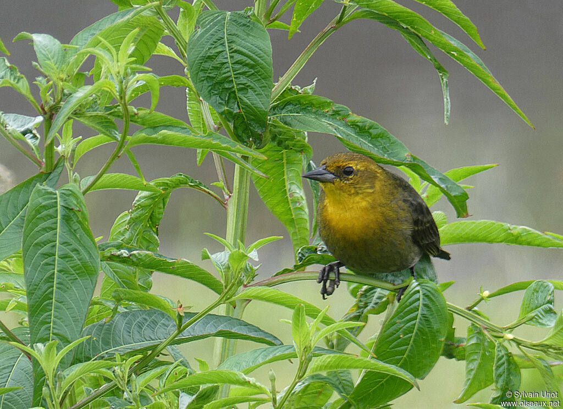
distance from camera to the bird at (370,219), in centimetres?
Close to 49.6 centimetres.

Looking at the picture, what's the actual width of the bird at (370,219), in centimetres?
Around 7.2 centimetres, I'd say.

